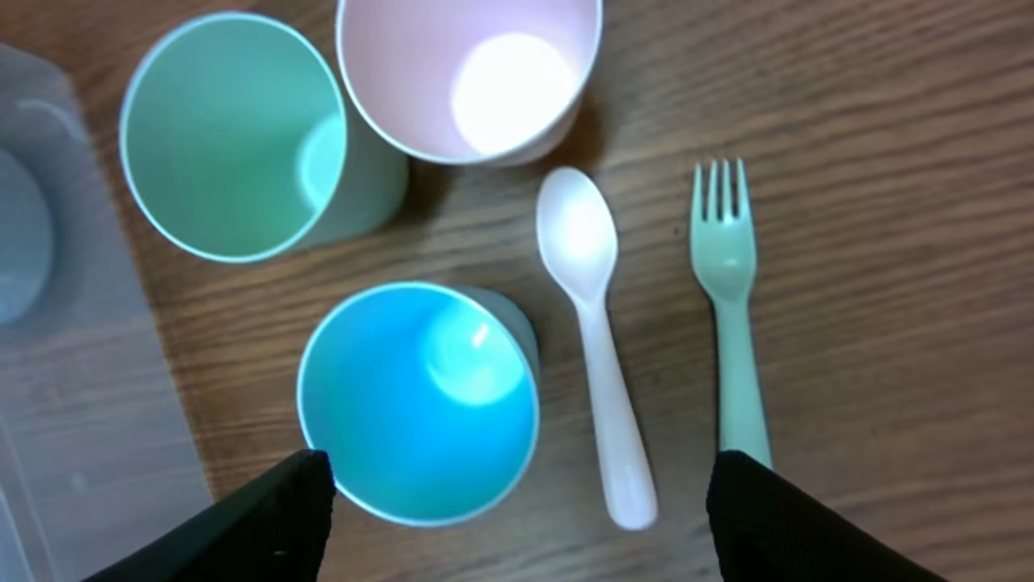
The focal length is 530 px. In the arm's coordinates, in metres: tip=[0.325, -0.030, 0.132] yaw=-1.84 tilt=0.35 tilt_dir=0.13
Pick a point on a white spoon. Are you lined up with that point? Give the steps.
White spoon: at (575, 223)
Spot straight below the gripper: (558, 334)
Gap right in the picture ≈ 0.007 m
Gap up in the picture ≈ 0.049 m
Picture right, in the arm's axes = (cos(yaw), sin(yaw)) = (cos(-1.84), sin(-1.84)) = (-0.266, -0.964)
Picture up, in the arm's axes = (-sin(yaw), cos(yaw)) = (0.964, -0.266)
Move = gap right · picture right + gap up · picture up = 0.007 · (-0.266, -0.964) + 0.049 · (0.964, -0.266) = (0.045, -0.020) m
Target = tip + move = (0.325, -0.030) + (0.045, -0.020) = (0.370, -0.050) m
Length of the move = √(0.045² + (-0.020)²) = 0.049 m
Lined up (within 0.02 m)? 0.049 ≥ 0.02, so no
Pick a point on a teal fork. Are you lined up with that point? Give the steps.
Teal fork: at (722, 251)
Spot straight below the gripper: (558, 334)
Gap right in the picture ≈ 0.067 m
Gap up in the picture ≈ 0.038 m
Picture right, in the arm's axes = (cos(yaw), sin(yaw)) = (cos(-1.84), sin(-1.84)) = (-0.266, -0.964)
Picture up, in the arm's axes = (-sin(yaw), cos(yaw)) = (0.964, -0.266)
Move = gap right · picture right + gap up · picture up = 0.067 · (-0.266, -0.964) + 0.038 · (0.964, -0.266) = (0.019, -0.075) m
Target = tip + move = (0.325, -0.030) + (0.019, -0.075) = (0.344, -0.105) m
Length of the move = √(0.019² + (-0.075)²) = 0.077 m
Lined up (within 0.02 m)? 0.077 ≥ 0.02, so no
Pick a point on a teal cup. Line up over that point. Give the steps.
Teal cup: at (267, 177)
Spot straight below the gripper: (558, 334)
Gap right in the picture ≈ -0.125 m
Gap up in the picture ≈ 0.068 m
Picture right, in the arm's axes = (cos(yaw), sin(yaw)) = (cos(-1.84), sin(-1.84)) = (-0.266, -0.964)
Picture up, in the arm's axes = (-sin(yaw), cos(yaw)) = (0.964, -0.266)
Move = gap right · picture right + gap up · picture up = -0.125 · (-0.266, -0.964) + 0.068 · (0.964, -0.266) = (0.099, 0.102) m
Target = tip + move = (0.325, -0.030) + (0.099, 0.102) = (0.424, 0.072) m
Length of the move = √(0.099² + 0.102²) = 0.142 m
Lined up before the move (within 0.02 m)? 0.142 ≥ 0.02, so no
